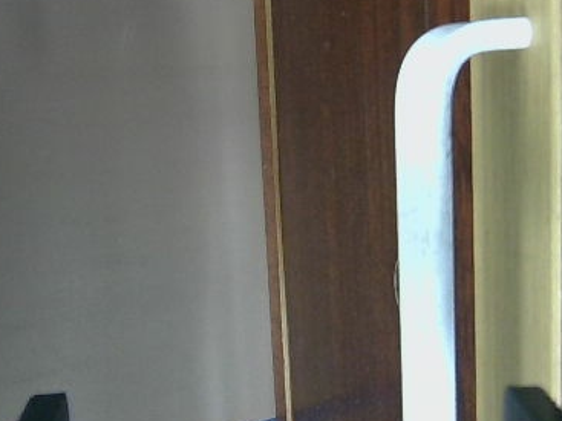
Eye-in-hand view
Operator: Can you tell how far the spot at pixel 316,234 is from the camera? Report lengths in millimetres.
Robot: 293 millimetres.
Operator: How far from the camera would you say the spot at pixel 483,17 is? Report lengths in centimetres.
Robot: 18.9 centimetres.
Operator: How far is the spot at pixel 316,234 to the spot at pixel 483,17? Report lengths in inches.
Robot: 5.0 inches.
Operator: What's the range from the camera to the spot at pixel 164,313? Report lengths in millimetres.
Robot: 315 millimetres.
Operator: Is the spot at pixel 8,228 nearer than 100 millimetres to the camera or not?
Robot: No.
